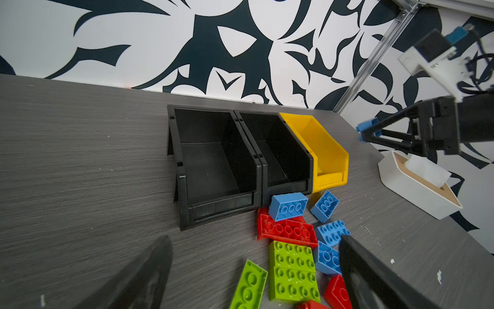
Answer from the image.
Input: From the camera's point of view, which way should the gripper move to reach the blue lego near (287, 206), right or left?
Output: Right.
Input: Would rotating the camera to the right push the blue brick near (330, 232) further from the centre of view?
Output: No.
